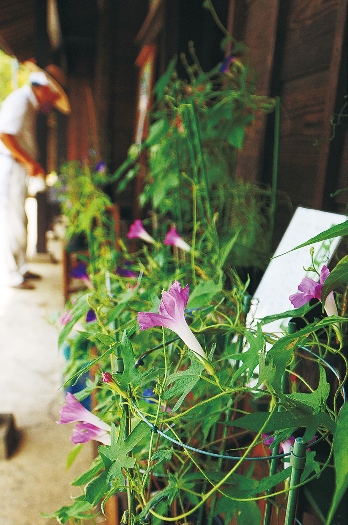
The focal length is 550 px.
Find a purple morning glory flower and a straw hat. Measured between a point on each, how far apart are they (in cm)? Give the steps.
Purple morning glory flower: pixel (174, 318), depth ≈ 40.6 cm
Straw hat: pixel (52, 82), depth ≈ 268.2 cm
Offset in the image plane ≈ 108.6 cm
Depth offset = 268.2 − 40.6 = 227.6 cm
Distance = √(offset in the image plane² + depth offset²) = √(108.6² + 227.6²) = 252.2 cm
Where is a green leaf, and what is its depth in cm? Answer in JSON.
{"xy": [284, 422], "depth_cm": 35.7}
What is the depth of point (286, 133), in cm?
104.2
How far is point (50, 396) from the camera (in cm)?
138.7
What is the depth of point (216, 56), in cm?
159.8
